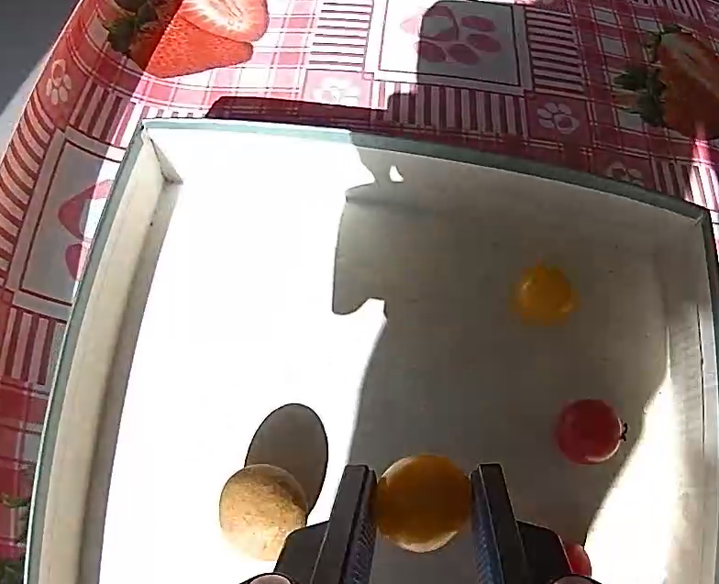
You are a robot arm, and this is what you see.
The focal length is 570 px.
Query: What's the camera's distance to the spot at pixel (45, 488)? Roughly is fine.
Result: about 14cm
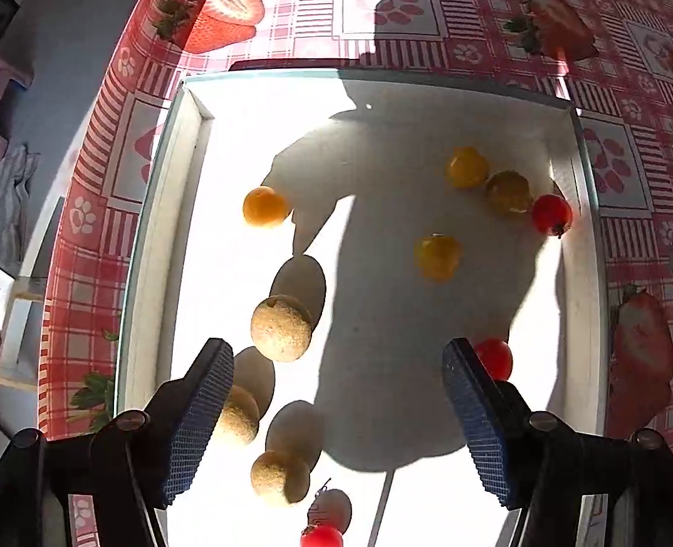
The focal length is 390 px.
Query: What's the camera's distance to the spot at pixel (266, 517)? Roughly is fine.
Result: about 16cm
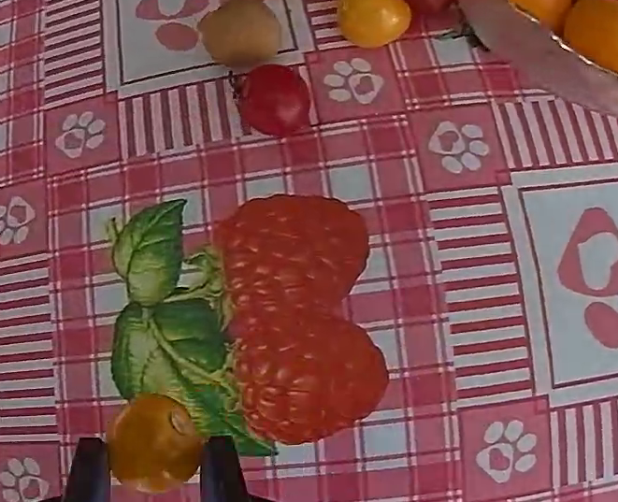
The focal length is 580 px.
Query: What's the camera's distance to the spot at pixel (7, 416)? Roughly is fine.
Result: about 17cm
